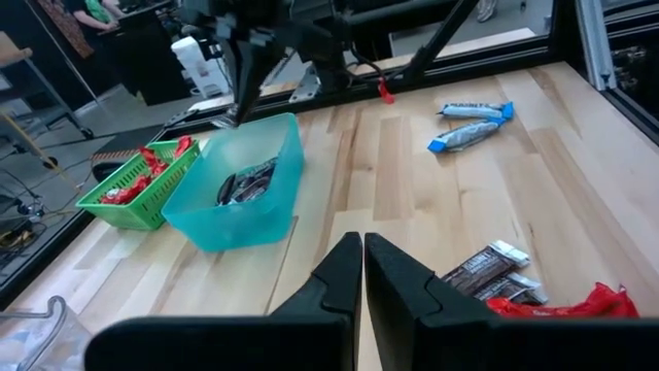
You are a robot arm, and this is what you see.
The spot at pixel (78, 170) lies at roughly 10 feet from the camera.
Between the spot at pixel (57, 146) and the spot at pixel (2, 165), the object deeper in the scene is the spot at pixel (57, 146).
The spot at pixel (29, 241) sits 8 feet from the camera.
The estimated depth of the spot at pixel (74, 40) from the camera is 14 feet.
In the real scene, the spot at pixel (77, 287) and the spot at pixel (57, 146) are separated by 15 feet, point to point.
The spot at pixel (74, 40) and the spot at pixel (208, 165) are 18 feet apart.
The vector from the spot at pixel (29, 241) to the spot at pixel (78, 170) has a length of 3 feet.
